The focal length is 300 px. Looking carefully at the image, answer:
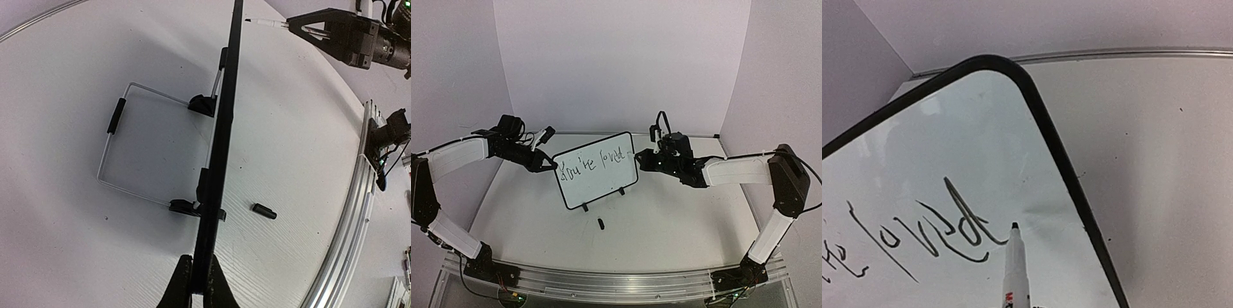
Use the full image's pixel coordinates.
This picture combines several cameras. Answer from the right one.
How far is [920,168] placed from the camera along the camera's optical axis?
14.1 centimetres

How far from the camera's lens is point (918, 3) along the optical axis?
1.762 feet

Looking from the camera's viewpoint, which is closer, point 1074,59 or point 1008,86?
point 1008,86

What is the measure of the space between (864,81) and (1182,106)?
2.175 ft

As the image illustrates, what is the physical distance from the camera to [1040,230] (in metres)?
0.151

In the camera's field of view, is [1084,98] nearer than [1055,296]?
No

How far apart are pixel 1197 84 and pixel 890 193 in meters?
0.357

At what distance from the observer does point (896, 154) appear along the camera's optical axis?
13.8 cm

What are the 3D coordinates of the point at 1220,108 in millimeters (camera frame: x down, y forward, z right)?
(-53, 300, 221)

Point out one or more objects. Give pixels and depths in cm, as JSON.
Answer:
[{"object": "marker", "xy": [1014, 276], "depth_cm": 10.9}]

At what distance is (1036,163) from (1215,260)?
197 mm

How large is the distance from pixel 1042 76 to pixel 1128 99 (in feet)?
0.498

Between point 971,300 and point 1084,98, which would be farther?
point 1084,98

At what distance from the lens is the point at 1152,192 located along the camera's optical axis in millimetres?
280

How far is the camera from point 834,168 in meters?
0.147

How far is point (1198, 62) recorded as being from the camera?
354 millimetres

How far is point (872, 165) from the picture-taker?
5.63 inches

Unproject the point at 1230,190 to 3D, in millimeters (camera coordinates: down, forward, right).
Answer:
(33, 243, 193)
